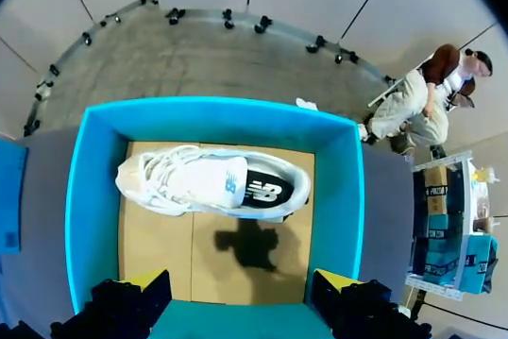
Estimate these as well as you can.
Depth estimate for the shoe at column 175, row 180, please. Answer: 23.8 cm.
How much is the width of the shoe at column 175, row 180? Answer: 7.8 cm.
